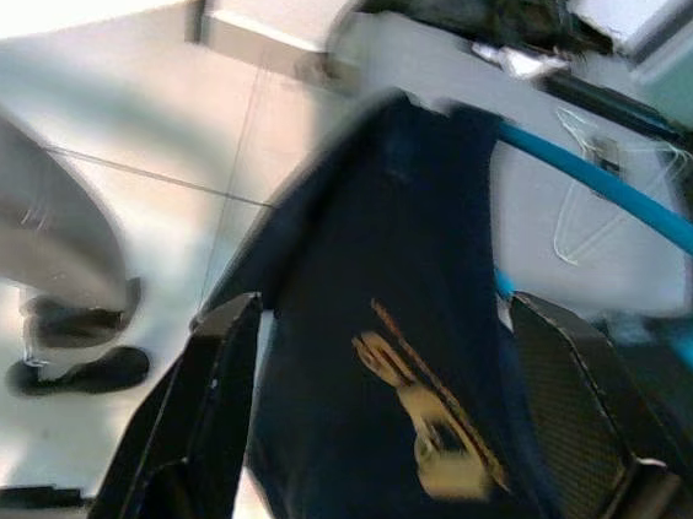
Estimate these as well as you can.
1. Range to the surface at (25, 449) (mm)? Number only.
687
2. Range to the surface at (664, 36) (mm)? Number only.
932
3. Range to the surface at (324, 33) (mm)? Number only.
1021
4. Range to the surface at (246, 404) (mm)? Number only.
91
